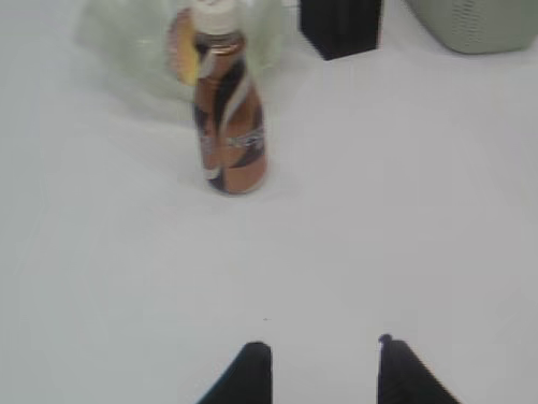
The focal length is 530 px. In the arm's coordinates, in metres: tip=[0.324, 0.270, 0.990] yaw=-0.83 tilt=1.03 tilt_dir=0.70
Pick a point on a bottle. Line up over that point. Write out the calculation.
Bottle: pixel (227, 106)
Going straight down, the gripper lands: below the picture
Gap right in the picture ≈ -0.061 m
Gap up in the picture ≈ 0.278 m
Picture right, in the arm's axes = (cos(yaw), sin(yaw)) = (cos(-0.83), sin(-0.83)) = (0.675, -0.738)
Picture up, in the arm's axes = (-sin(yaw), cos(yaw)) = (0.738, 0.675)
Move = gap right × picture right + gap up × picture up = -0.061 × (0.675, -0.738) + 0.278 × (0.738, 0.675) = (0.164, 0.233) m
New position = tip + move = (0.324, 0.270) + (0.164, 0.233) = (0.488, 0.503) m
Length of the move = √(0.164² + 0.233²) = 0.285 m
Lined up before the move (within 0.02 m)? 0.285 ≥ 0.02, so no
